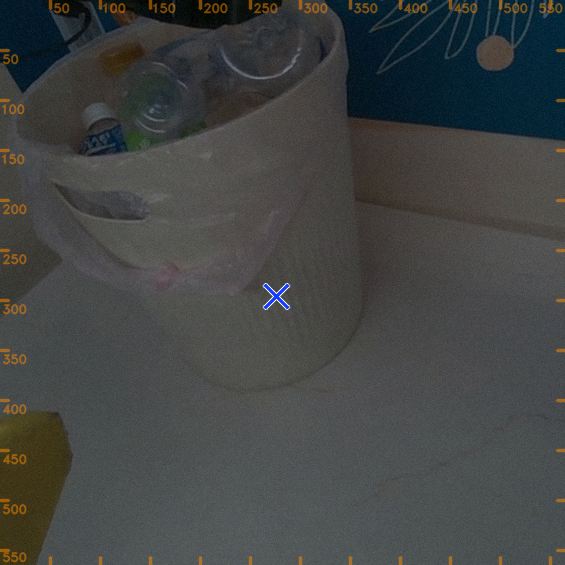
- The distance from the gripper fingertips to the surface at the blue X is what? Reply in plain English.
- Around 13.0 inches to the surface at the blue X.
